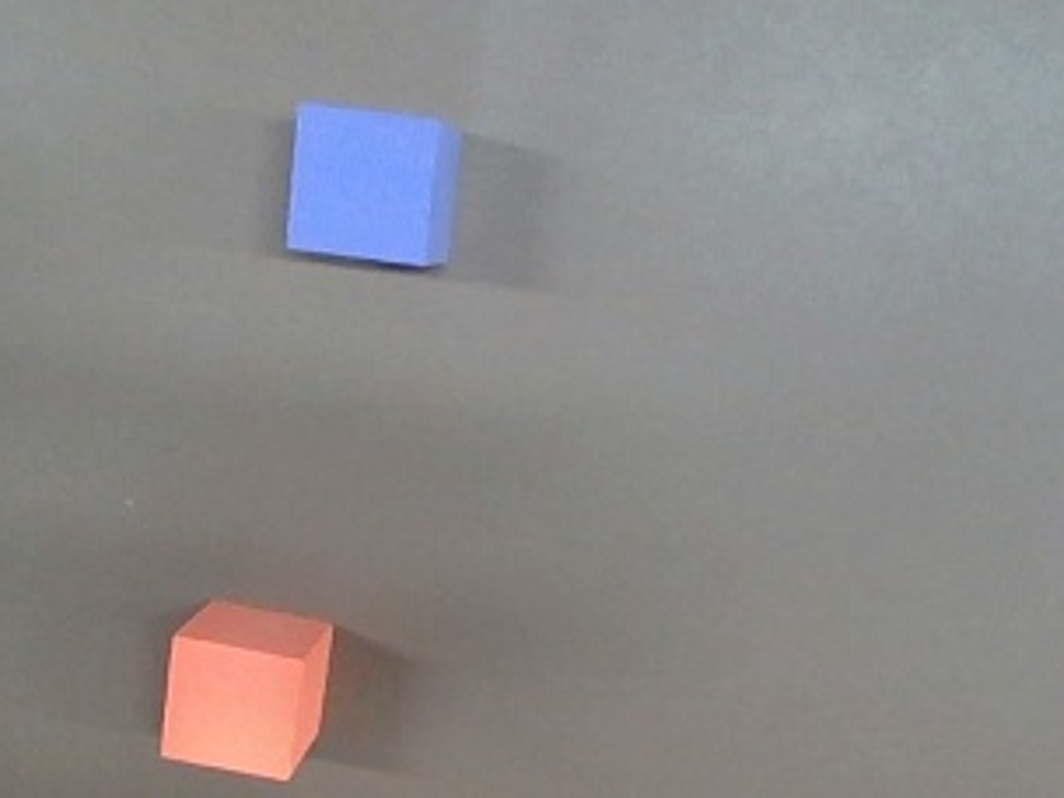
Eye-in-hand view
Query: From which side should air be blown at the orange block @ 243,712 to move it away from the photo's middle, right or left?
Result: Right
Query: Which way should the orange block @ 243,712 slide to get closer to the centre of the photo, left or right?
Result: Right
